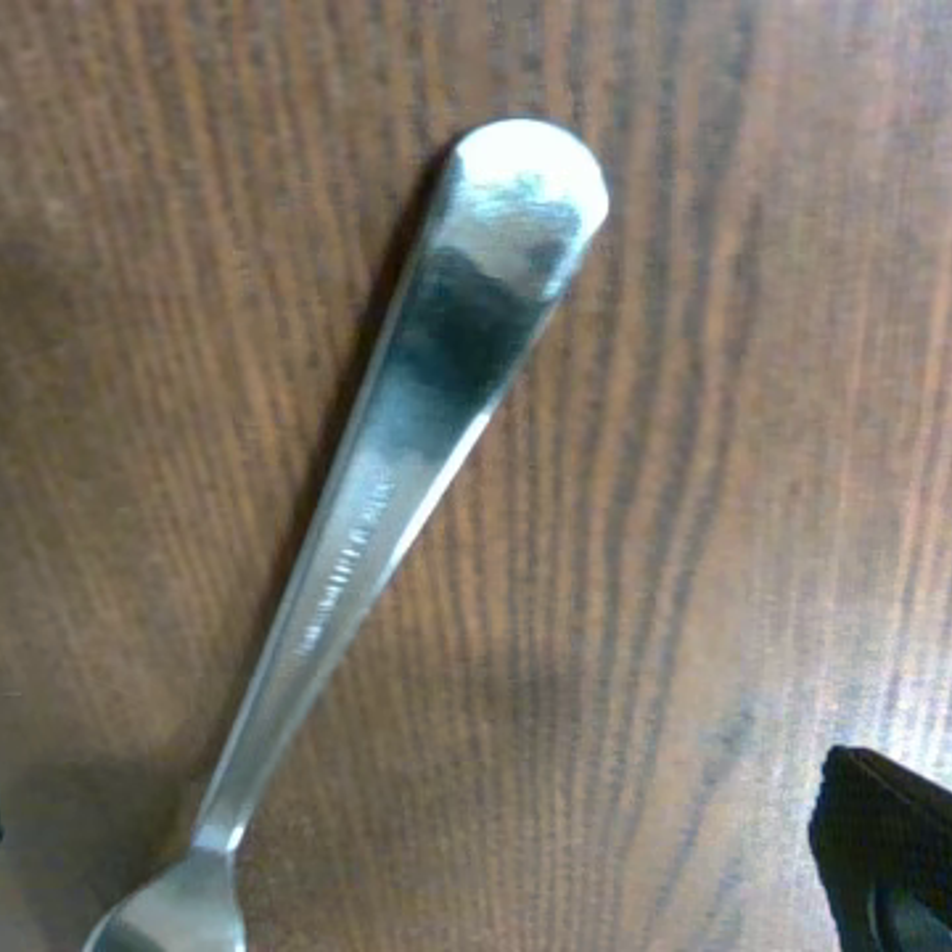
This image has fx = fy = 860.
gripper move toward the metal spoon at pixel <516, 215> - 14 millimeters right / 57 millimeters up / 32 millimeters forward
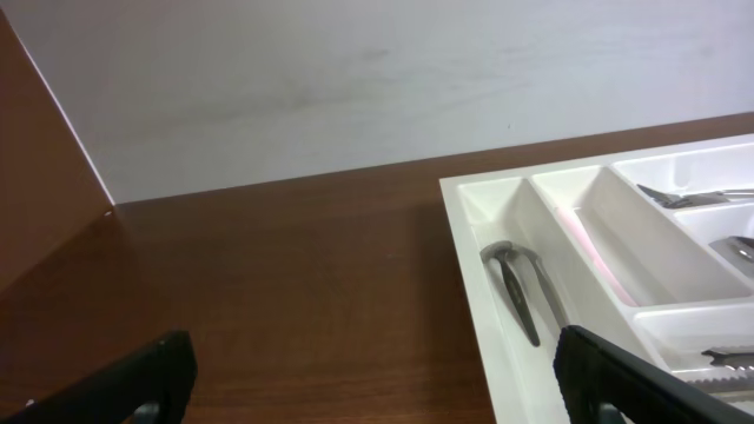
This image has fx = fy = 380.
gripper move toward the utensil at pixel <734, 358> - 215 millimeters right / 107 millimeters down / 96 millimeters forward
